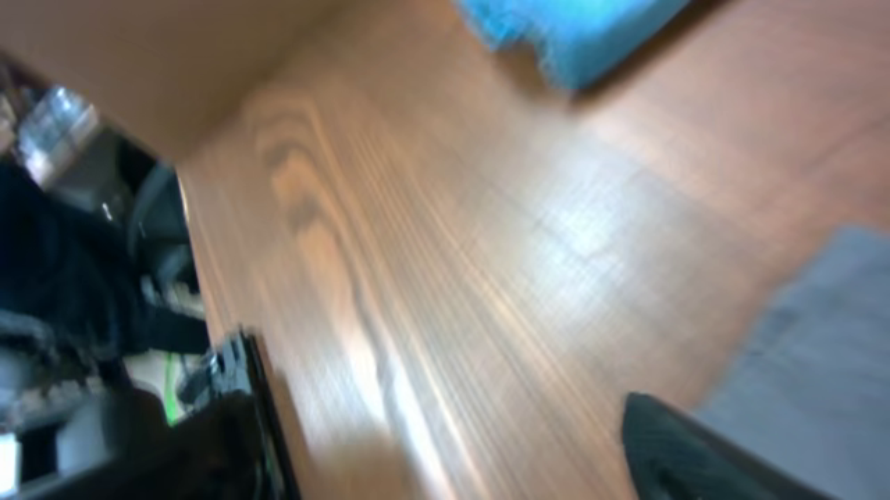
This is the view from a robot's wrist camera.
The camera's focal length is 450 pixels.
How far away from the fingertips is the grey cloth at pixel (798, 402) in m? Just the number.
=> 0.226
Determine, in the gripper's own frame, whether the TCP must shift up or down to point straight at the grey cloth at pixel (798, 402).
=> down
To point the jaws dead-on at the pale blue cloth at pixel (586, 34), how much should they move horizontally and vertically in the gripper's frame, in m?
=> right: 0.108 / up: 0.078
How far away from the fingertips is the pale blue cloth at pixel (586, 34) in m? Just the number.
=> 0.334
